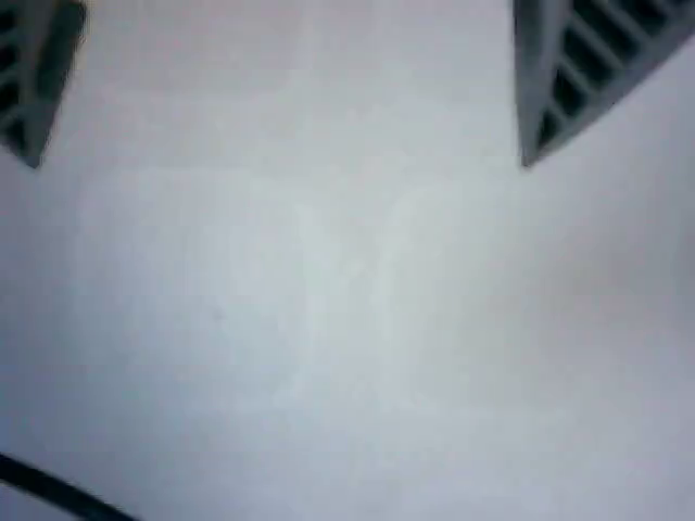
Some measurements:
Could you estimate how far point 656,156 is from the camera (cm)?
roughly 24.6 centimeters

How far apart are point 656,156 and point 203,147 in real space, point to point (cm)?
roughly 23.2 centimeters

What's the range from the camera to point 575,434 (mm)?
roughly 230 millimeters

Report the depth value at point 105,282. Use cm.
roughly 25.6 centimeters

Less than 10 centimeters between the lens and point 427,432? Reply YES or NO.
NO

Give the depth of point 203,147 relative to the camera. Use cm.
roughly 26.3 centimeters

